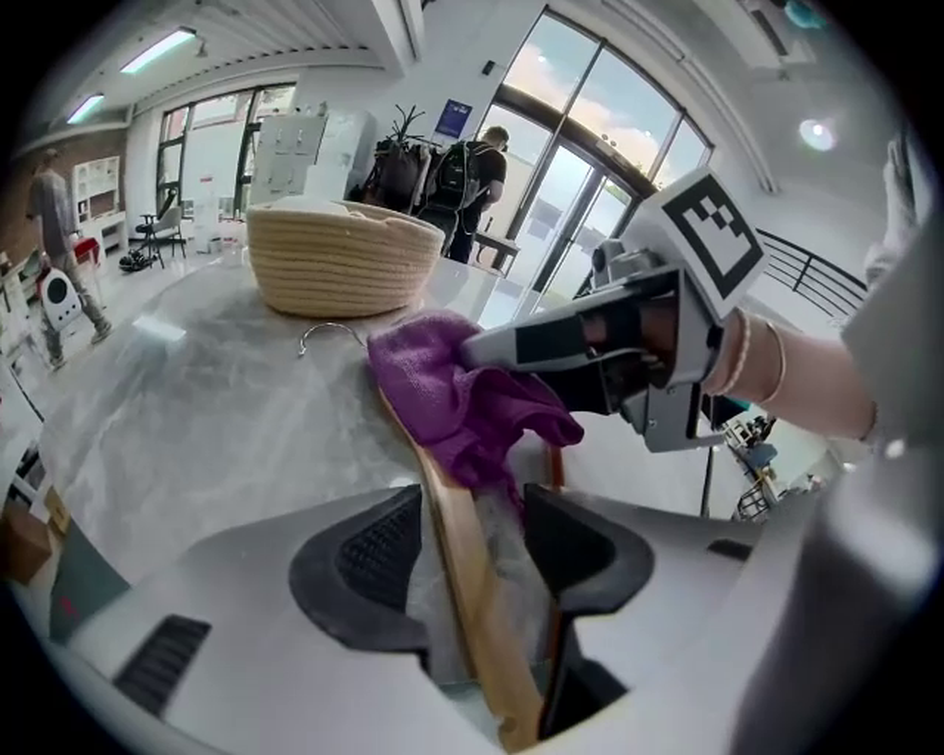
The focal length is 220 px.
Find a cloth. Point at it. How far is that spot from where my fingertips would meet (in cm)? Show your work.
Where the fingertips would meet: at (484, 479), depth ≈ 11.0 cm
Cloth: at (466, 415), depth ≈ 12.1 cm
Ahead = object depth − fingertip depth = 12.1 − 11.0 = 1.1 cm
Right of the fingertips ≈ -1.0 cm
Down from the fingertips ≈ -3.3 cm
Straight-line distance = √(ahead² + right² + down²) = √(1.1² + (-1.0)² + (-3.3)²) = 3.6 cm
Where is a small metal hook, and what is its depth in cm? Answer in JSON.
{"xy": [313, 329], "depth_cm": 17.3}
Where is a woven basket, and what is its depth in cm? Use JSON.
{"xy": [316, 263], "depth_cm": 15.2}
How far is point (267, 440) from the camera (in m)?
0.096
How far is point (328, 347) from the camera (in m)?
0.166
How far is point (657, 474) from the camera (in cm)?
19.8
